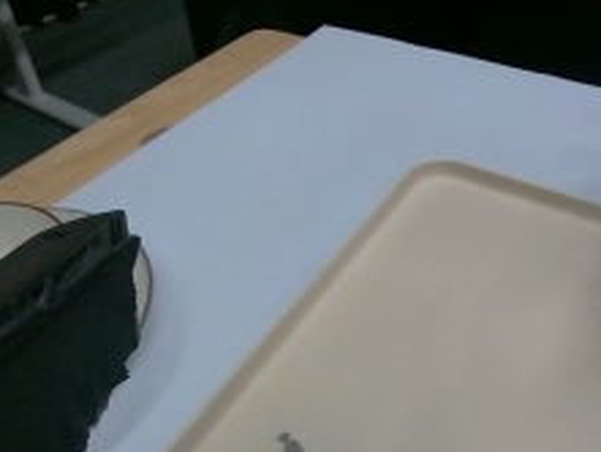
Input: What is the Euclidean distance between the surface at (x=441, y=268) and the surface at (x=346, y=246)?
A) 0.063 meters
B) 0.194 meters
C) 0.111 meters
Output: A)
Input: What's the distance from my viewpoint to the surface at (x=186, y=145)?
A) 0.510 meters
B) 0.254 meters
Output: A)
Input: Which sits closer to the camera, the surface at (x=156, y=445) or the surface at (x=558, y=298), in this frame?
A) the surface at (x=558, y=298)
B) the surface at (x=156, y=445)
Output: B)
Input: Can you measure the surface at (x=186, y=145) to the surface at (x=156, y=445)?
A) 0.415 meters
B) 0.634 meters
C) 0.272 meters
Output: C)
Input: How far does the camera sit from the surface at (x=346, y=246)?
A) 0.385 meters
B) 0.266 meters
Output: A)
Input: Tell me: the surface at (x=564, y=159) or the surface at (x=441, y=268), which is nearer the camera?
A) the surface at (x=441, y=268)
B) the surface at (x=564, y=159)
Output: A)
